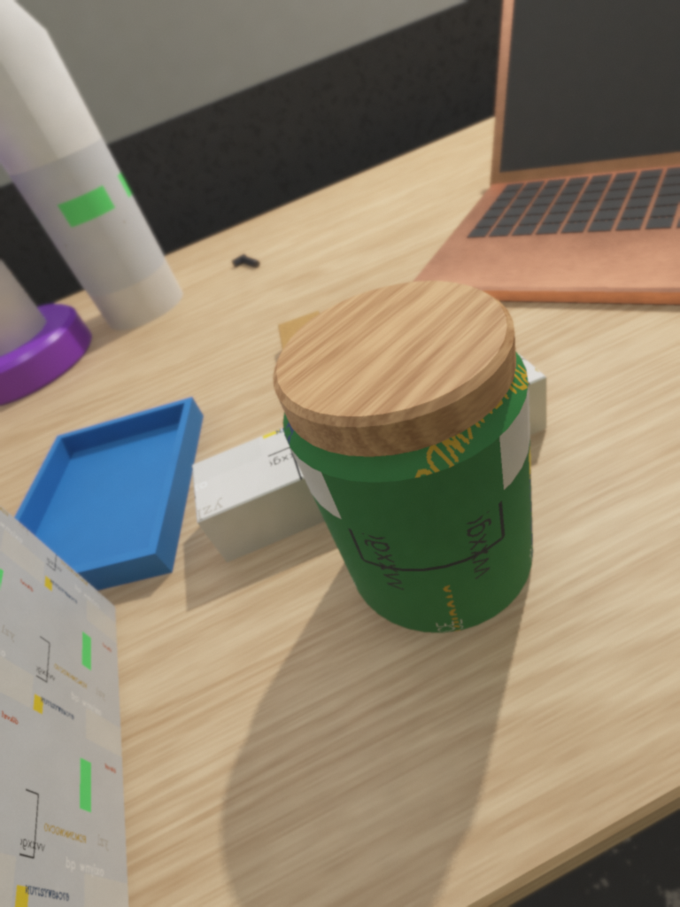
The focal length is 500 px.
is the tray at x=117, y=494 behind the hex key at x=245, y=261 depth-wise
Answer yes or no.
Answer:
no
What is the depth value of the point at x=186, y=520 (cm)?
Answer:
approx. 29.3 centimetres
I need the actual distance from the tray at x=117, y=494 to the hex key at x=245, y=261, not the on-screen one. I need it in cm.
Answer:
approx. 33.7 centimetres
The jar at x=416, y=448 from the point at x=359, y=32, distance (cm)?
Answer:
approx. 295.3 centimetres
